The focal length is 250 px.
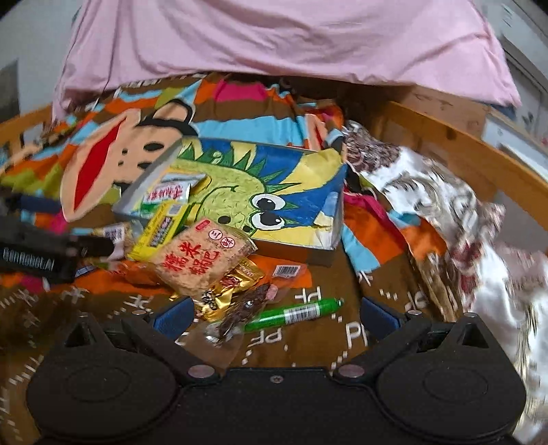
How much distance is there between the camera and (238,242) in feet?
0.958

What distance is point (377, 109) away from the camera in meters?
0.667

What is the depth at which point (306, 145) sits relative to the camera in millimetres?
522

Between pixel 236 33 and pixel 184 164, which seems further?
pixel 236 33

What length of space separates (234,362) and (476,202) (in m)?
0.368

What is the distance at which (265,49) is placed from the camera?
1.836 ft

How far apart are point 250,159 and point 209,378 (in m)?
0.486

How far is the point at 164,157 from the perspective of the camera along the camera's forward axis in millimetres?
474

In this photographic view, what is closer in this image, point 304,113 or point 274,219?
point 274,219

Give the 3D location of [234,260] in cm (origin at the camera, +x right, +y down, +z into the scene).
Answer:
(-4.7, 2.7, 27.9)

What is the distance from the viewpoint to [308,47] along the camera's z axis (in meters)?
0.534

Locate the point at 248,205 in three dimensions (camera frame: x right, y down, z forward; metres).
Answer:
(-0.047, -0.050, 0.412)

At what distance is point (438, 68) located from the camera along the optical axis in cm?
46.7

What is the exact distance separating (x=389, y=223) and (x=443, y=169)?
195 millimetres

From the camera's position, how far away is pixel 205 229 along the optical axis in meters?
0.295

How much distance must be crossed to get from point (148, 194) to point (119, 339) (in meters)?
0.394

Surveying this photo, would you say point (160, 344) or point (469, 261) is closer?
point (160, 344)
